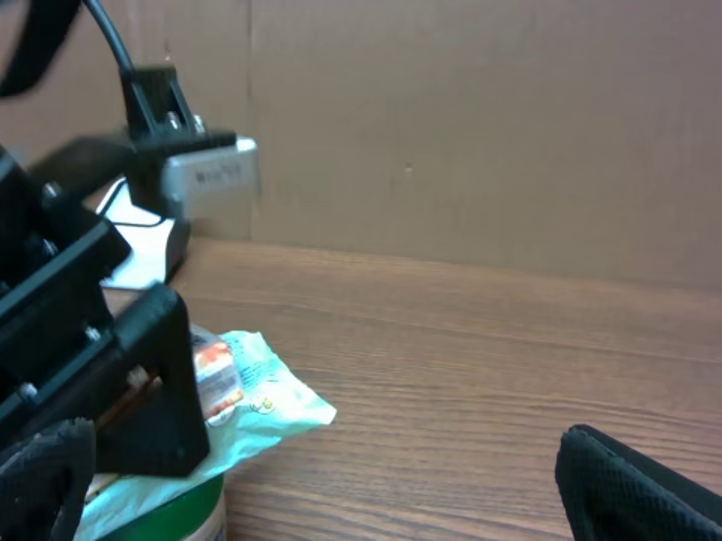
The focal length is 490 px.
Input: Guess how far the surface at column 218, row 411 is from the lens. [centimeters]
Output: 19.0 centimeters
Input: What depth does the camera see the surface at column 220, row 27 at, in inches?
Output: 21.1 inches
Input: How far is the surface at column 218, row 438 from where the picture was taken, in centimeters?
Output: 18.9 centimeters
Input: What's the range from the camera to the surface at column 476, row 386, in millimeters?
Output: 411 millimeters
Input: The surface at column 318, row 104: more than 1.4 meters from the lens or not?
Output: No
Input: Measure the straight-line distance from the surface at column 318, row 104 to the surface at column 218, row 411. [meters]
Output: 0.450 meters
